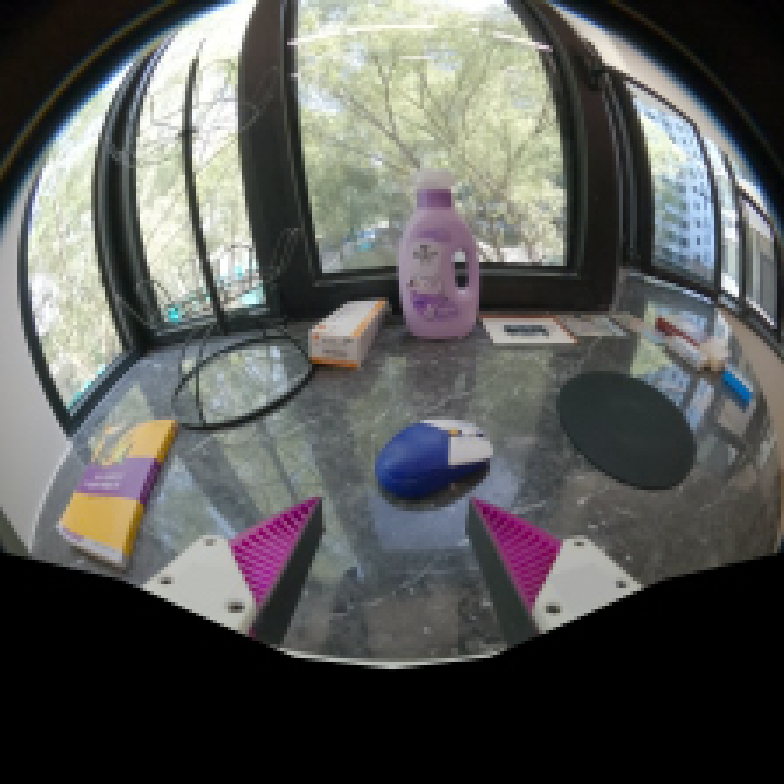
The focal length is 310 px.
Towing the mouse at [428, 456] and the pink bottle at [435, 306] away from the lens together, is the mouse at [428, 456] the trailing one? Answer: yes
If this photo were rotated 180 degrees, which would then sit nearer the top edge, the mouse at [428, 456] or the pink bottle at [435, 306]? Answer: the mouse
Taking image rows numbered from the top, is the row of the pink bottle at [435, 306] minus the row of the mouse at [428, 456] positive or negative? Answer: negative
